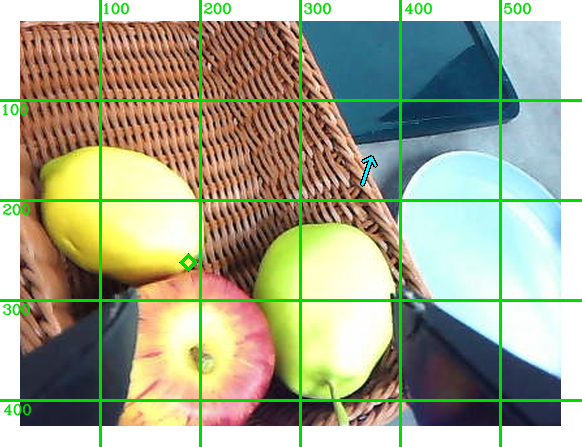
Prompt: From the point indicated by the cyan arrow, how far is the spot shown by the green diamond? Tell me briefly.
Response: approx 20.6 cm

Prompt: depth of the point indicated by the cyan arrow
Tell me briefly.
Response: Around 43.0 cm.

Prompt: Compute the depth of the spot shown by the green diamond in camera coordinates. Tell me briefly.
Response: Close to 26.6 cm.

